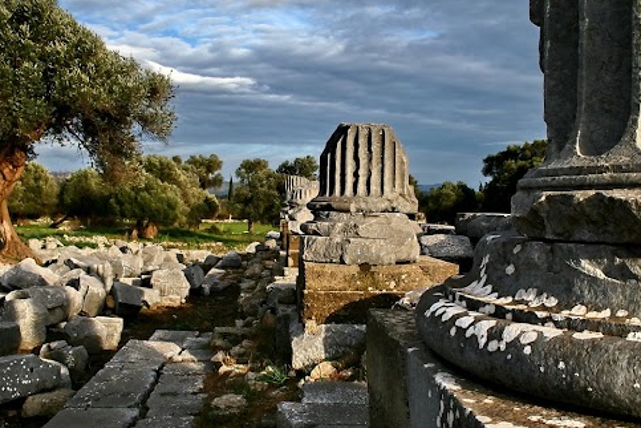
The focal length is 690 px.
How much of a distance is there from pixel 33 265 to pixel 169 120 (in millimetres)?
8448

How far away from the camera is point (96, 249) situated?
71.5ft

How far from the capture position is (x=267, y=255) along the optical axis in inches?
643

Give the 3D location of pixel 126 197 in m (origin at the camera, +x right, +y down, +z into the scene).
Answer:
(-9.82, -0.84, 34.89)

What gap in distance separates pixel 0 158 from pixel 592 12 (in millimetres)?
18715

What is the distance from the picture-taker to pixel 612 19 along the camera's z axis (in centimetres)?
201

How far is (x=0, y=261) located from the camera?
1709 centimetres

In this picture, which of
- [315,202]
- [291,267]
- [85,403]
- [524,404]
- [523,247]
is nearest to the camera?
[524,404]

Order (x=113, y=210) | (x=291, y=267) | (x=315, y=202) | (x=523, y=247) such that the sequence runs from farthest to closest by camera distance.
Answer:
(x=113, y=210) > (x=291, y=267) > (x=315, y=202) > (x=523, y=247)

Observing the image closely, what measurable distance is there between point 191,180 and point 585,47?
43.3 meters

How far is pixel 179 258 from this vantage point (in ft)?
66.1

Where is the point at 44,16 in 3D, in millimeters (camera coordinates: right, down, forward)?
(-7200, -5139, 17922)

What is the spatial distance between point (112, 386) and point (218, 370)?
97 cm

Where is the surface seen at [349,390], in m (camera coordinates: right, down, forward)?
(0.20, 1.23, 4.83)

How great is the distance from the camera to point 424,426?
2.06 meters

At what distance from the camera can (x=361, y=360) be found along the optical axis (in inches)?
217

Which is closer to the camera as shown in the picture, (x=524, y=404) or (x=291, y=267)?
(x=524, y=404)

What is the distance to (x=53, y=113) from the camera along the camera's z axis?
1847 centimetres

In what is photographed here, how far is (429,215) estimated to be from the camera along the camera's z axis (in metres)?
41.2

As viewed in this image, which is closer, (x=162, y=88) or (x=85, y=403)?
(x=85, y=403)

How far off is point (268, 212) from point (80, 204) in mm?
15083

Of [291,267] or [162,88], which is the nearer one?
[291,267]

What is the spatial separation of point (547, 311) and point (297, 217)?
591 inches
